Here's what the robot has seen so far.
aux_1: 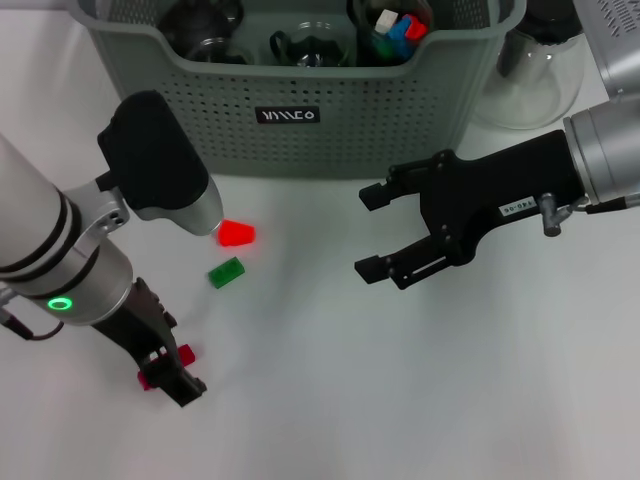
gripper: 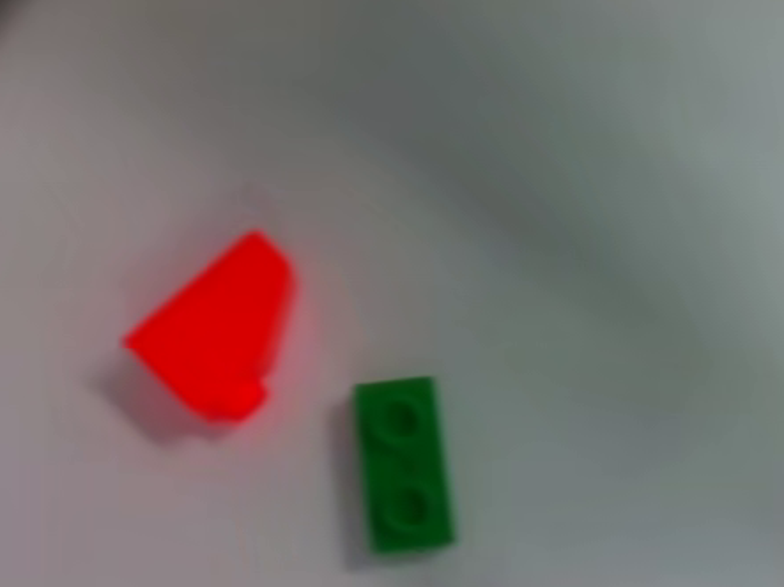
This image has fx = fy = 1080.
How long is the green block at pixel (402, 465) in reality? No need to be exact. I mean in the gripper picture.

I make the green block at pixel (402, 465) about 33 mm.

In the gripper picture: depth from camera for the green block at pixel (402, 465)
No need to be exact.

About 201 mm from the camera.

